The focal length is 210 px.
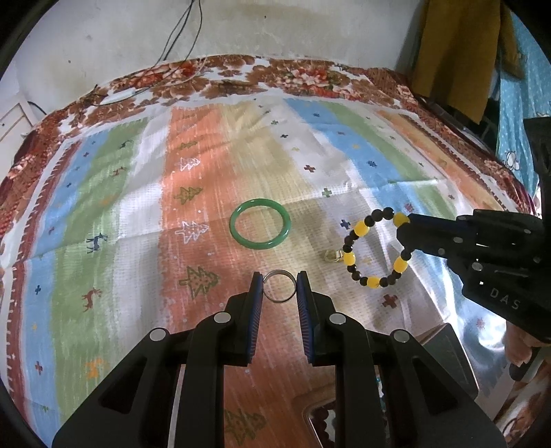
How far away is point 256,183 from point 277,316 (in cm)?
18.8

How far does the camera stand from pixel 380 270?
237 millimetres

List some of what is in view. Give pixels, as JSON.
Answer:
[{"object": "smooth green jade-like bangle", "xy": [260, 222]}, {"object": "thin silver metal ring", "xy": [280, 286]}]

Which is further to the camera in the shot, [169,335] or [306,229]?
[306,229]

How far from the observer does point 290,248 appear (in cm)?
24.3

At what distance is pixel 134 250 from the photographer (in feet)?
0.69

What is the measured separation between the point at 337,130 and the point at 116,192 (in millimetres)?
477

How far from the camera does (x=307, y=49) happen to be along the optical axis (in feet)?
2.41

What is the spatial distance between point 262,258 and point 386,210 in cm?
13.9

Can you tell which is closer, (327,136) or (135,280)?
(135,280)

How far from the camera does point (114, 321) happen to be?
15.4 centimetres

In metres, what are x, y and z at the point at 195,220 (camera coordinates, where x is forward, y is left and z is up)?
(0.253, 0.106, 0.009)

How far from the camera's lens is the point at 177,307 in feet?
0.59

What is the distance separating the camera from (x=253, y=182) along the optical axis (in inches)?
11.94

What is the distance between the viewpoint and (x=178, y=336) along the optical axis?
6.8 cm

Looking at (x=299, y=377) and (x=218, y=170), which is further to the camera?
(x=218, y=170)

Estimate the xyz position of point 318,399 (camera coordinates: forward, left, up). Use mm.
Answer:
(142, -36, -155)

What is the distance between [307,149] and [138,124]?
42.1 centimetres
